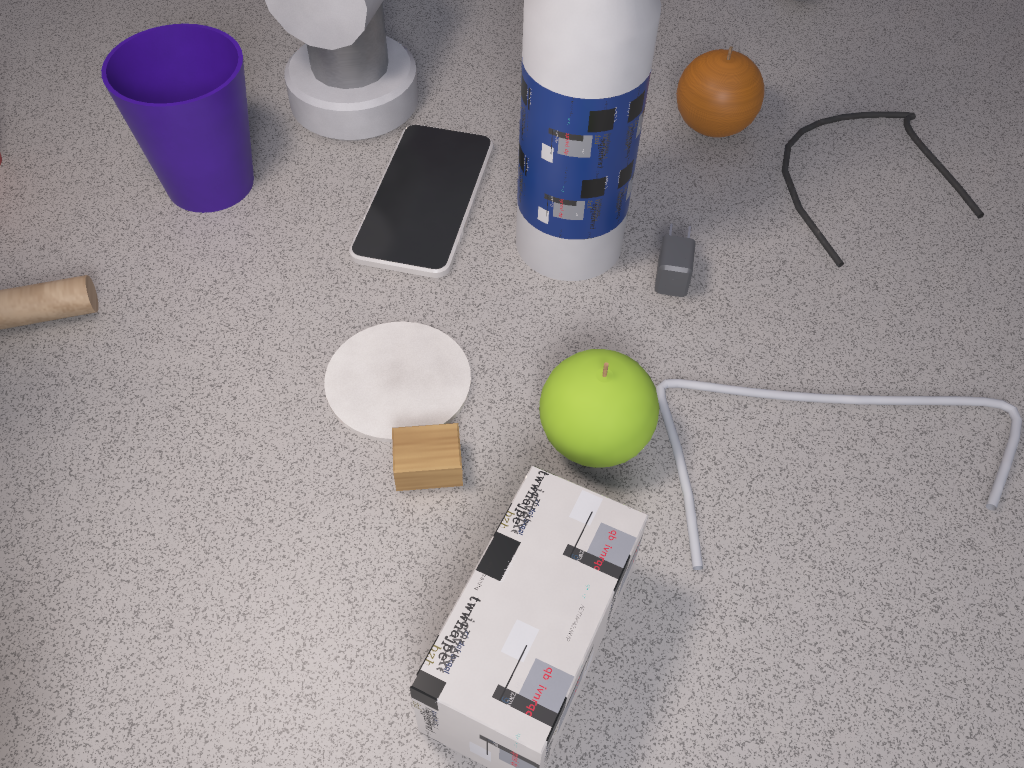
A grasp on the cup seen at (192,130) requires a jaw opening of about 8.2 centimetres.
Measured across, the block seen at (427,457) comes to 3.8 centimetres.
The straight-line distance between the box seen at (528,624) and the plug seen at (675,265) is 28.6 centimetres.
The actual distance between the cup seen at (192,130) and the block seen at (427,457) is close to 27.3 centimetres.
